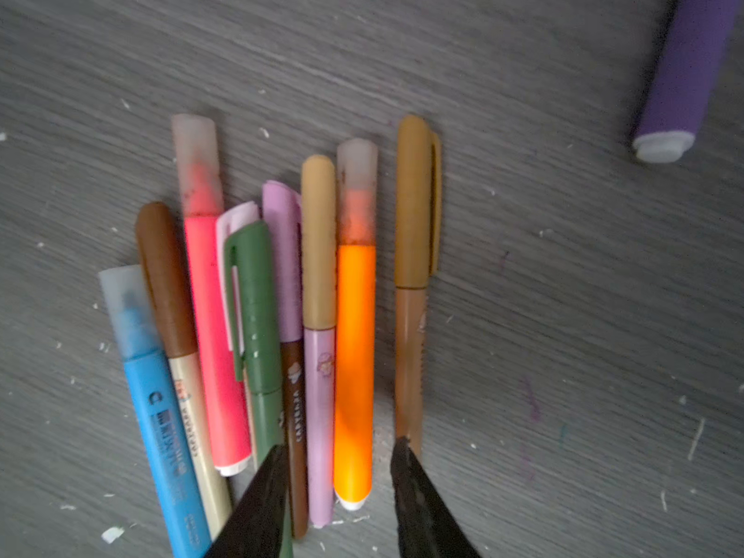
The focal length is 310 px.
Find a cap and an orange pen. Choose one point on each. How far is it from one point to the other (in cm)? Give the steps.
Cap: pixel (127, 303), depth ~ 12.7 cm
Orange pen: pixel (357, 152), depth ~ 11.5 cm
Gap across the image ~ 10.6 cm
Depth gap = 12.7 - 11.5 = 1.2 cm
Straight-line distance = sqrt(gap across the image**2 + depth gap**2) = sqrt(10.6**2 + 1.2**2) = 10.7 cm
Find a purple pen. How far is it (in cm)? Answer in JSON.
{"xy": [673, 113], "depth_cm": 10.3}
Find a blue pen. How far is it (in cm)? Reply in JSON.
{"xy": [140, 345], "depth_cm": 12.8}
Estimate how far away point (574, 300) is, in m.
0.123
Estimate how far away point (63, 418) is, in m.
0.147
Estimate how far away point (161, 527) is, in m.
0.147
